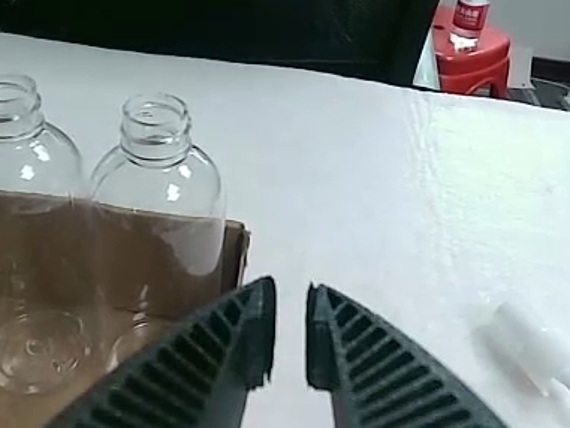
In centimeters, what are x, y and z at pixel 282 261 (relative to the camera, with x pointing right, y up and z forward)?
(-0.2, -2.5, 36.0)

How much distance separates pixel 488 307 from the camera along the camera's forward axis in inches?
14.11

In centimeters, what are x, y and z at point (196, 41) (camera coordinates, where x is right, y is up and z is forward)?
(-8.2, 16.0, 62.2)

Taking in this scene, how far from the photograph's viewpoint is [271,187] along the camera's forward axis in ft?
1.360

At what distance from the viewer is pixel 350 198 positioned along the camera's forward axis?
417 mm

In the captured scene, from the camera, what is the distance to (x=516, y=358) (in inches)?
13.01

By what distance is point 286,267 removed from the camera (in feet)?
1.171

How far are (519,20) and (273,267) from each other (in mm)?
1660

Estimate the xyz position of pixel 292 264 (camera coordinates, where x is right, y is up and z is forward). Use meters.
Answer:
(0.004, -0.027, 0.360)

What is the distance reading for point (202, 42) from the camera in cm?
62.2

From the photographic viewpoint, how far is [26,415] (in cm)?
26.5

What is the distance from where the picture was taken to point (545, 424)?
0.996 ft

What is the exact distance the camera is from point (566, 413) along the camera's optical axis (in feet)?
1.017
